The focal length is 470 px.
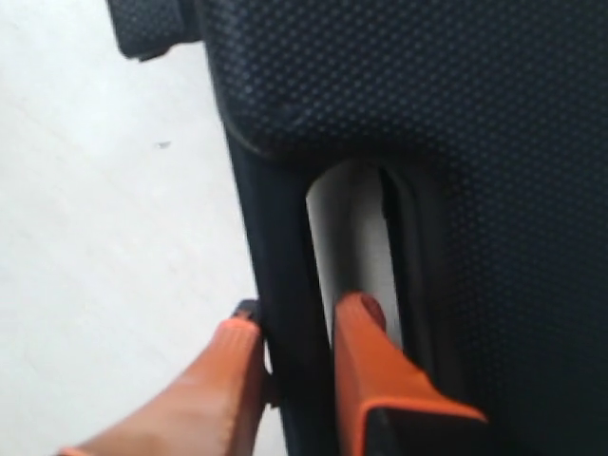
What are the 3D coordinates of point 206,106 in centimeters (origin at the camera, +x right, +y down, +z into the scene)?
(-3.3, -3.5, 16.2)

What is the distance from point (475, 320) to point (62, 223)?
5.76 inches

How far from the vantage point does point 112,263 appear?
0.177 m

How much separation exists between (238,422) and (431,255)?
2.39 inches

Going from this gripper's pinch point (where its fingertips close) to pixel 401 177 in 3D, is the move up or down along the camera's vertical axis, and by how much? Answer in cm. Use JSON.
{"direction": "up", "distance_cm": 3.9}

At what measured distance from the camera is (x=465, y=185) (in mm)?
102

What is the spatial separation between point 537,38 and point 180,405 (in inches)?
3.75

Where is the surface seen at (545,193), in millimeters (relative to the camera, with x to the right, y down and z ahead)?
(53, -3, 103)

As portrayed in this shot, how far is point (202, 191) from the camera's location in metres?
0.169

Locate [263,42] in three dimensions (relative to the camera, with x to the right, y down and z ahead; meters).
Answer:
(-0.008, -0.033, 0.092)

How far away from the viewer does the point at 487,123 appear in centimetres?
9.8

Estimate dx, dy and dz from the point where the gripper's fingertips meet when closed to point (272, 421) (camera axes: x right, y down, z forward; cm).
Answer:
(-1.2, 5.3, 6.9)

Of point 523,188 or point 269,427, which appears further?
point 269,427

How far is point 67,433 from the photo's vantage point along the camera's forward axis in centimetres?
19.5

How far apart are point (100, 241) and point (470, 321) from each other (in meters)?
0.133

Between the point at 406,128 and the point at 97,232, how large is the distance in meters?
0.127

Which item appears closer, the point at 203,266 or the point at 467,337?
the point at 467,337

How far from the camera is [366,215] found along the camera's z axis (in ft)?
0.540

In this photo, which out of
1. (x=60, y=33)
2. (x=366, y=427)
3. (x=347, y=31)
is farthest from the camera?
(x=60, y=33)

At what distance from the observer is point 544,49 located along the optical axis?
9.6 centimetres

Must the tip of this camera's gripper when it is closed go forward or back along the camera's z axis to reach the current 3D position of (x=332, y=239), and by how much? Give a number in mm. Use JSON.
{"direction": "forward", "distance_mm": 46}

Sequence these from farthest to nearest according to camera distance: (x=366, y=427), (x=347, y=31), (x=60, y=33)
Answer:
1. (x=60, y=33)
2. (x=347, y=31)
3. (x=366, y=427)

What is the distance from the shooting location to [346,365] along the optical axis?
0.089 meters

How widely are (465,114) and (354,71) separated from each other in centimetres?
2.5

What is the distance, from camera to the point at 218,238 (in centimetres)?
17.2

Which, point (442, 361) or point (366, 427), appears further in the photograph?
point (442, 361)

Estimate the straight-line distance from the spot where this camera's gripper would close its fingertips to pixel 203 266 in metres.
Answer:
0.067
